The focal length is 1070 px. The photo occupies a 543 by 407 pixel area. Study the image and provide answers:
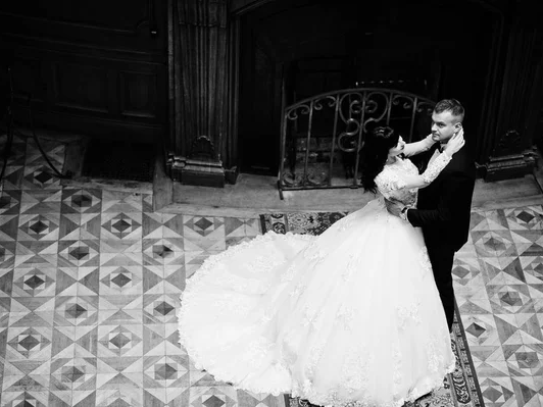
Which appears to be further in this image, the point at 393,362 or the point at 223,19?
the point at 223,19

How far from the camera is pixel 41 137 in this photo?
775 centimetres

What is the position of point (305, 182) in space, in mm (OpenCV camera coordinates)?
(239, -150, 7504)

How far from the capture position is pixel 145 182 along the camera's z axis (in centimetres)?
742

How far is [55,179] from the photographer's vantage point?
7398 millimetres

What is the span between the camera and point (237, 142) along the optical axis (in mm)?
7324

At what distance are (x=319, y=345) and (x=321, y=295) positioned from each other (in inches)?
10.4

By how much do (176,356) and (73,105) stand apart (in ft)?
7.68

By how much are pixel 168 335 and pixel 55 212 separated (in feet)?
4.54

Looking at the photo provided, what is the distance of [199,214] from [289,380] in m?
1.74

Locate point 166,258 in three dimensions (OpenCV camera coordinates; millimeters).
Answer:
(-662, 349, 6785)

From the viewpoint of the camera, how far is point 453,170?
212 inches

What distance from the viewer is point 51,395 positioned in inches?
232

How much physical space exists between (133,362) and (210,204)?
1521mm

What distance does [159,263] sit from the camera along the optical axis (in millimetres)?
6746

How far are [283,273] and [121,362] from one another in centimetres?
105

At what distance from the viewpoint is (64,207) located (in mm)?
7156

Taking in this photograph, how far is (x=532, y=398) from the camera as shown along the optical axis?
5965mm

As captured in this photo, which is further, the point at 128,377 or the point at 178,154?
the point at 178,154

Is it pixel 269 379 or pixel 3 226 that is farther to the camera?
pixel 3 226

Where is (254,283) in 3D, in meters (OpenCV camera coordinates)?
(-0.10, 0.47, 6.32)
